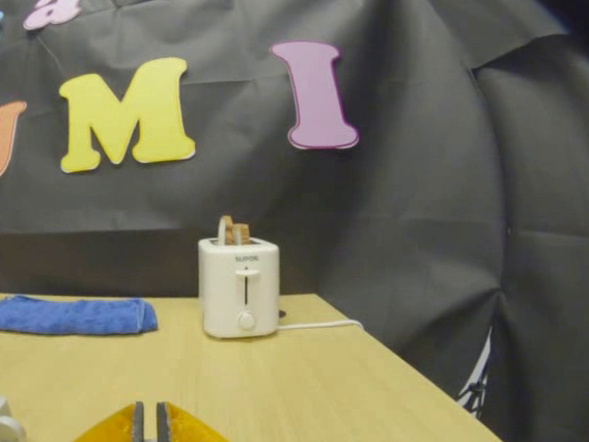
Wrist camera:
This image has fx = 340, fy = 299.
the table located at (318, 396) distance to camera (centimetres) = 32
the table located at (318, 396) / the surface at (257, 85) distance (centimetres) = 68
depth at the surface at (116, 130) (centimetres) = 69
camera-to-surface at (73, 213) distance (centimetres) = 66
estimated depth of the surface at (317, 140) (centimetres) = 69
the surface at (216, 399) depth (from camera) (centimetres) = 30
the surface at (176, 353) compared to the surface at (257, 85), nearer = surface at (176, 353)
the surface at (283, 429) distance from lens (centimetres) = 25
